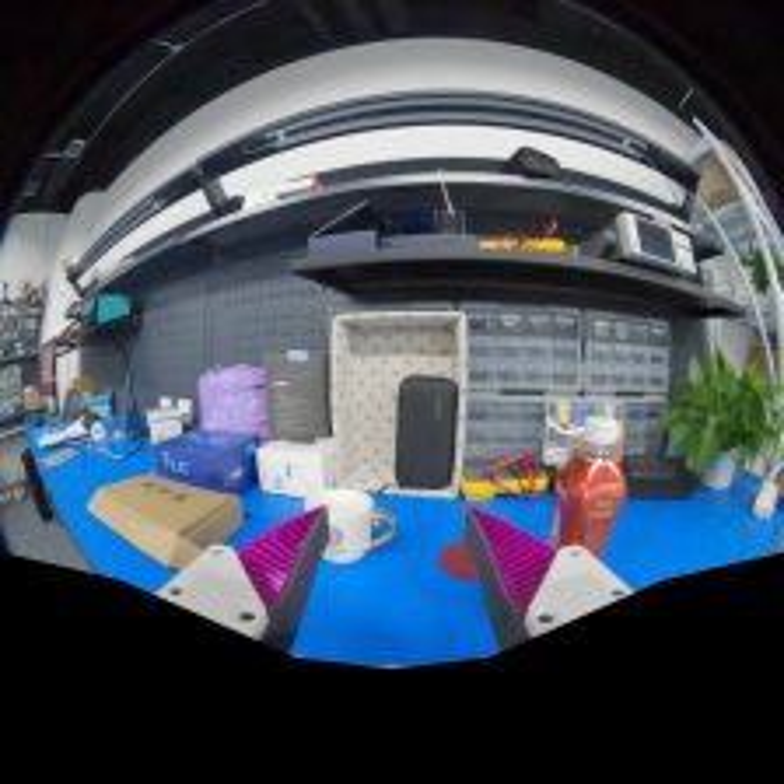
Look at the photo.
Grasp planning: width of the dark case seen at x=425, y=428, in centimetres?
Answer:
10.4 centimetres
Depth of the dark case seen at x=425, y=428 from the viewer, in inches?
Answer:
21.9 inches
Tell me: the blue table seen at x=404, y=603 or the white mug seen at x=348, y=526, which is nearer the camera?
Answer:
the blue table
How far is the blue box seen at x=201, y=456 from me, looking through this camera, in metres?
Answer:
0.467 metres
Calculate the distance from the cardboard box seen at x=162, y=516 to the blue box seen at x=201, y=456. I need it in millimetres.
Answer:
186 millimetres
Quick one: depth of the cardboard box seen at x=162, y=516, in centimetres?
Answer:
29.2 centimetres
